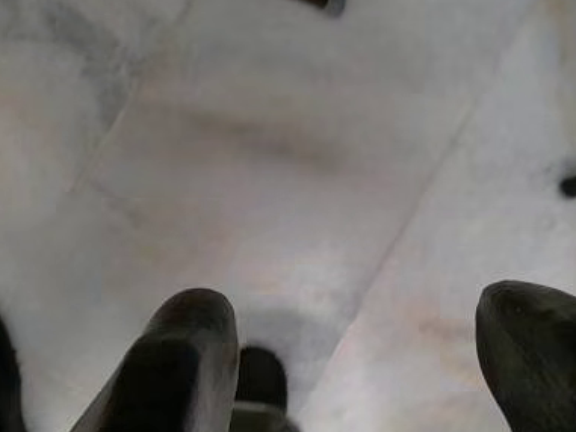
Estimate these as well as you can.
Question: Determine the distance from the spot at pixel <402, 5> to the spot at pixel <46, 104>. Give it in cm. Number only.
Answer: 38.8

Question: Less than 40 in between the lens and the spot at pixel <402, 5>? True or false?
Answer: true

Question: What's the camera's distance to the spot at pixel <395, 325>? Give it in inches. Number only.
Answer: 24.8

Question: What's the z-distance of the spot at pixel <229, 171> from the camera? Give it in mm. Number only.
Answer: 639

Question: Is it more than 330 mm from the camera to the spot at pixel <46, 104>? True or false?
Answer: true

